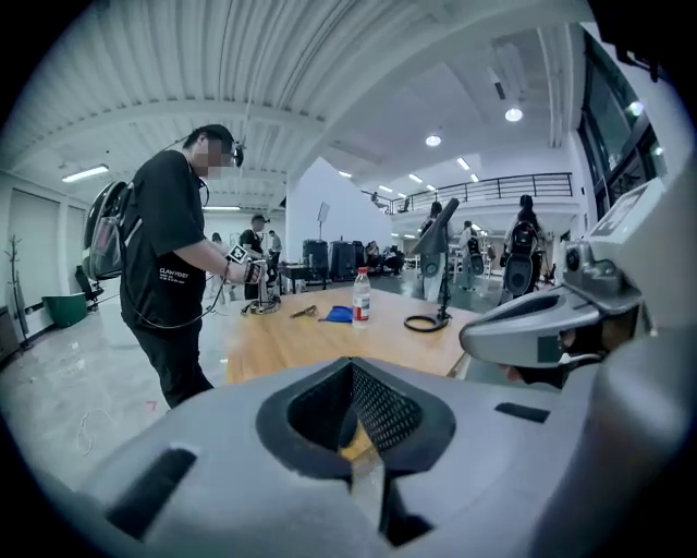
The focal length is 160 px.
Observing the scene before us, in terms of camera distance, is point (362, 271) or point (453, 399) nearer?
point (453, 399)

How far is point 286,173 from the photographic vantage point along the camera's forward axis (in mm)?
3417

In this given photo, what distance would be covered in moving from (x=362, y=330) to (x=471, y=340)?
0.508 meters

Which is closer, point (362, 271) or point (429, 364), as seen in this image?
point (429, 364)

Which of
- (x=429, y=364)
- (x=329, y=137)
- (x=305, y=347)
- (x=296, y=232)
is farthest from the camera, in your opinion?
(x=296, y=232)

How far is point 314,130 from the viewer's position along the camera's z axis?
5.979ft

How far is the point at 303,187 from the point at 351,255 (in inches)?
81.52

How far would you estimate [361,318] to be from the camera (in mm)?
598

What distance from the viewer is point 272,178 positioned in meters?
3.321

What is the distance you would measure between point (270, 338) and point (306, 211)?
362.7cm

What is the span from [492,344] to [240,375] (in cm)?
47.5

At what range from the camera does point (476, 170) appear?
4.171 meters

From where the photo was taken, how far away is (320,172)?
12.253ft

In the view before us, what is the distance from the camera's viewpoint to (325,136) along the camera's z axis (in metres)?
1.911

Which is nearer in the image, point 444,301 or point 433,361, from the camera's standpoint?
point 433,361

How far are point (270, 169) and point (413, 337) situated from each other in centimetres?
426.1

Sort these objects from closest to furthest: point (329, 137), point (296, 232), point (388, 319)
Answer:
1. point (388, 319)
2. point (329, 137)
3. point (296, 232)

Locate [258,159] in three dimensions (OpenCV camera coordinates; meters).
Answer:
(-1.813, -2.416, 2.684)

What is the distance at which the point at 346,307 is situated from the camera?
2.596 ft

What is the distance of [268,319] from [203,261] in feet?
1.178

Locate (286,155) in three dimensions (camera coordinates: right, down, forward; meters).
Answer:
(-1.195, -2.420, 2.690)

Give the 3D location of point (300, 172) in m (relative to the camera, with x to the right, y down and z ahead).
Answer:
(-0.987, -2.183, 2.996)

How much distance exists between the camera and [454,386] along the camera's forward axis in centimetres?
5.9
